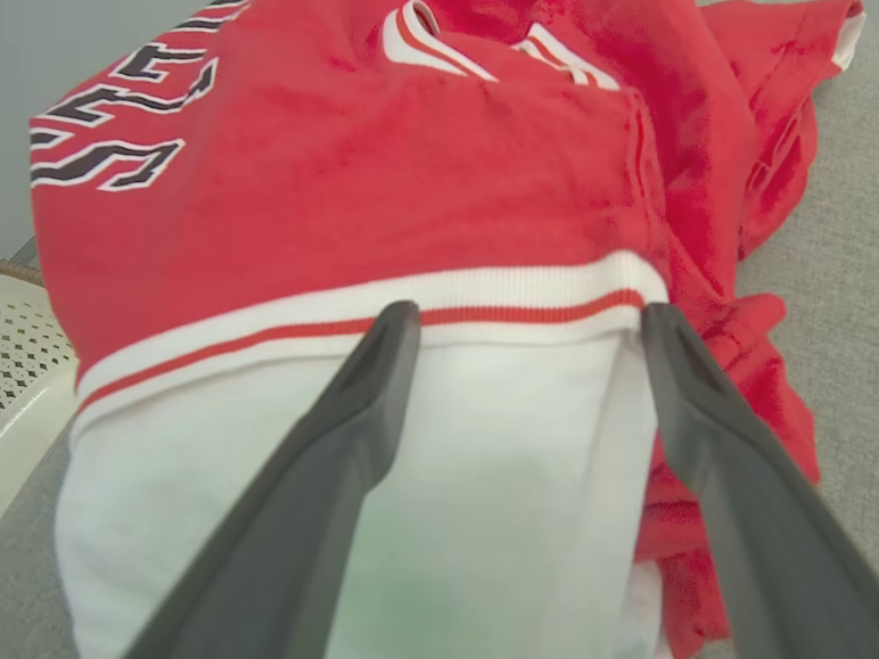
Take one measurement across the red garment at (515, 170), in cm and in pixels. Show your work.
Real size ≈ 24.7 cm
Endpoints: (60, 104), (790, 210)
Apparent size = √((790 − 60)² + (210 − 104)²) = 738 px
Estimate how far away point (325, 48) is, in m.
0.18
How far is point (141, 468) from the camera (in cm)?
10.7
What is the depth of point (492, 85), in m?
0.13
